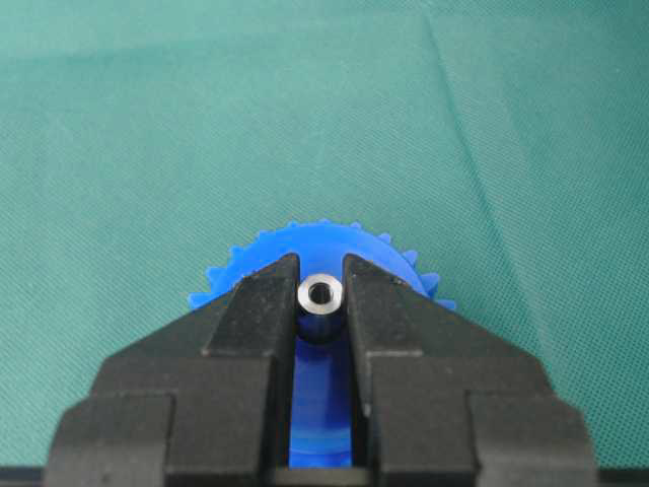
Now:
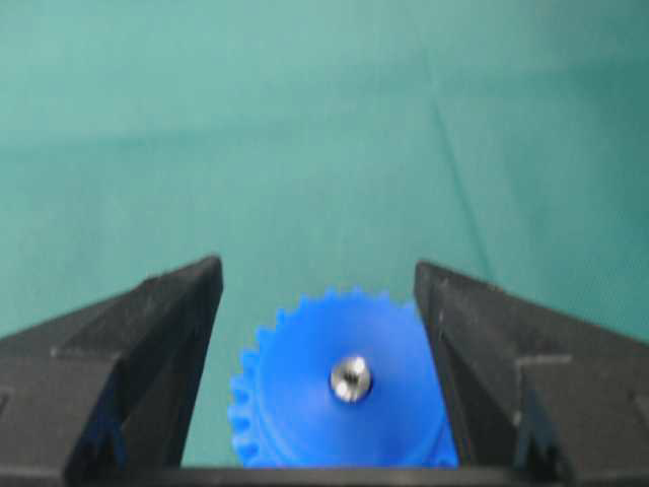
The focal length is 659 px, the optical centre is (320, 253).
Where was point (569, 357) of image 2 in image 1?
on the gripper
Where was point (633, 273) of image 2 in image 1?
[647, 213]
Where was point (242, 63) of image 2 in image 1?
out of view
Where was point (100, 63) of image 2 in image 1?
out of view
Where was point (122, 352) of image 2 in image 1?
on the gripper
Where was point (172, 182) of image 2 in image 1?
[129, 104]
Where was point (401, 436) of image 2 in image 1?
hidden
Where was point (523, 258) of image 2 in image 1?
[524, 195]
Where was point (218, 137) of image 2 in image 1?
[183, 56]
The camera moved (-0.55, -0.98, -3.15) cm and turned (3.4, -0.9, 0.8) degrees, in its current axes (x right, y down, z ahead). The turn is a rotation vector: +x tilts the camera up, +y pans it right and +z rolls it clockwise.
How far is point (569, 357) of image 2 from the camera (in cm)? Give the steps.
Same point in image 1: it moves with the camera, so can't triangulate
Depth ≈ 9.7 cm
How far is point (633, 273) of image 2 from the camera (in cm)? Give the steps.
Same point in image 1: (647, 213)
Lens distortion: small
Without the rotation = (647, 213) rotated by (-3.4, 0.9, -0.8) degrees = (659, 247)
Disparity in x = 659 − 633 = 26 px
Pixels from centre = 659 − 320 = 339 px
Depth = (focal length × move right − pixels from centre × move ahead) ÷ disparity = (659 × (-0.55) − 339 × (-3.15)) ÷ 26 = (-362.45 − (-1067.85)) ÷ 26 = 705.4 ÷ 26 = 27.1 cm
